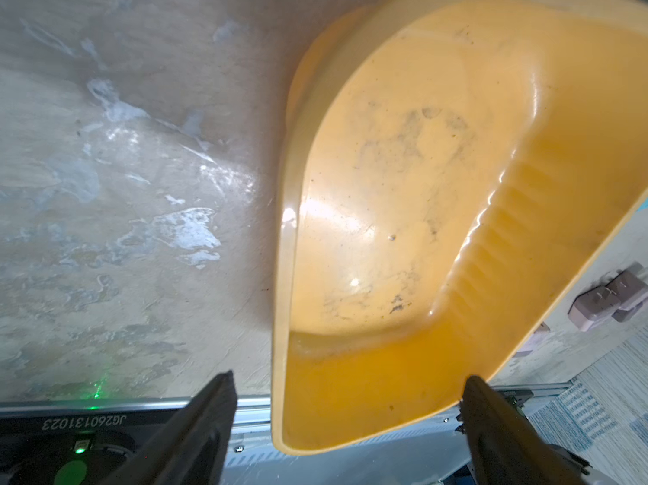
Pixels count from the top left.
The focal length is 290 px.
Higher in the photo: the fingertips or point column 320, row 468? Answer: The fingertips.
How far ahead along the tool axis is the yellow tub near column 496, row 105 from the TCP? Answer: Around 10.0 centimeters.
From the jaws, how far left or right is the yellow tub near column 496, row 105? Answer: 7.4 centimeters right.
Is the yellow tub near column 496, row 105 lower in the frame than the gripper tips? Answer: No.
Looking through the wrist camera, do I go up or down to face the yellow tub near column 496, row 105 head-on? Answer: Up.
